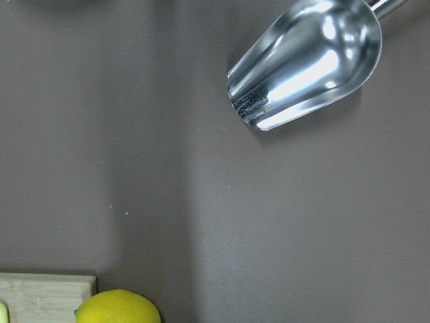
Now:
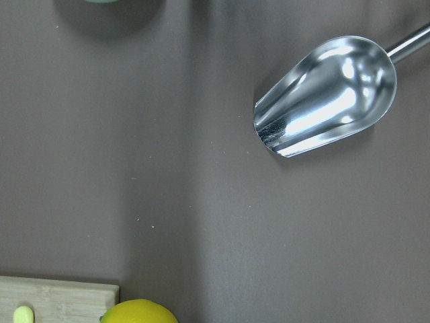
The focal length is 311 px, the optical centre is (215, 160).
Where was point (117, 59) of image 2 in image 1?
[76, 32]
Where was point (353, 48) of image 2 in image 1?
[332, 4]
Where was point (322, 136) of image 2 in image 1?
[303, 105]
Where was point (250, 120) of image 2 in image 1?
[225, 92]
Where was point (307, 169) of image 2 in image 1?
[289, 142]
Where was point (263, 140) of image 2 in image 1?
[240, 114]
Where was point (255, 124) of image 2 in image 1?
[230, 95]
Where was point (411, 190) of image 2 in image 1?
[403, 160]
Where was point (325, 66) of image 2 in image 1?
[304, 26]
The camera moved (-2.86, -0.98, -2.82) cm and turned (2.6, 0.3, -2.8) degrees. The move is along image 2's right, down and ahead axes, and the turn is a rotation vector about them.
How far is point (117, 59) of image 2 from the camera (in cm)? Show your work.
In image 1: (76, 32)
Lens distortion: small
With the camera's turn undone = (76, 32) rotated by (-2.6, -0.3, 2.8) degrees = (83, 41)
Shift in x = 83 - 117 = -34 px
Pixels from centre = 83 - 215 = -132 px
Depth = (focal length · move right - pixels from centre · move ahead) / shift = (311 · (-2.86) - (-132) · (-2.82)) / (-34) = (-889.46 - 372.24) / (-34) = -1261.7 / (-34) = 37.1 cm
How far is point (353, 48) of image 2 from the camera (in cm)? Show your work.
In image 1: (332, 4)
Lens distortion: small
With the camera's turn undone = (332, 4) rotated by (-2.6, -0.3, 2.8) degrees = (335, 27)
Shift in y = 27 - 48 = -21 px
Pixels from centre = 27 - 160 = -133 px
Depth = (focal length · move down - pixels from centre · move ahead) / shift = (311 · (-0.98) - (-133) · (-2.82)) / (-21) = (-304.78 - 375.06) / (-21) = -679.84 / (-21) = 32.4 cm
